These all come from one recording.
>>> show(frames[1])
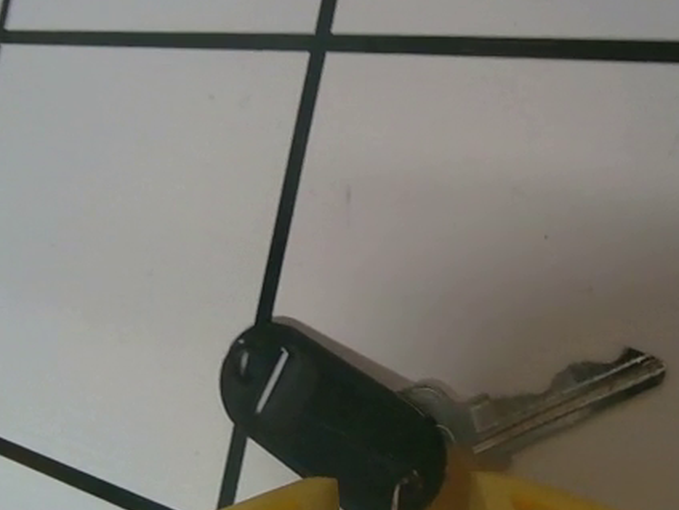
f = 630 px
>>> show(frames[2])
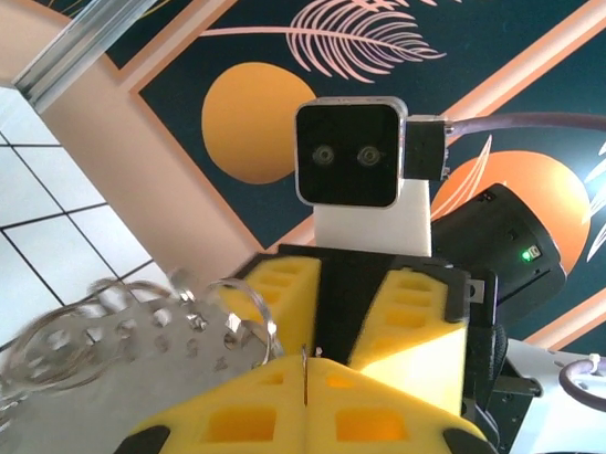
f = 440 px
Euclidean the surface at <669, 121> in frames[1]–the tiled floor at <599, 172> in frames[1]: 1.3 centimeters
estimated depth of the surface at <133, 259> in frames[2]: 56.6 centimeters
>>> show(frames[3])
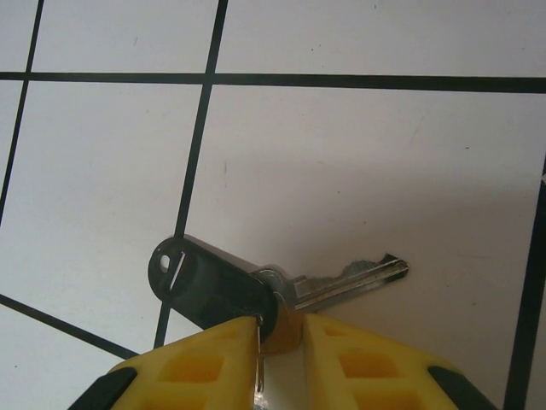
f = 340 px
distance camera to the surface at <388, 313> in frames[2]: 12.3 centimeters
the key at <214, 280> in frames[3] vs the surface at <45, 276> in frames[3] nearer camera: The key at <214, 280> in frames[3]
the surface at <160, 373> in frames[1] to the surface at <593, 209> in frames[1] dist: 9.2 centimeters
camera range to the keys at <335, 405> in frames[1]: 11.3 centimeters
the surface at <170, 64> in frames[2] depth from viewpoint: 64.4 centimeters
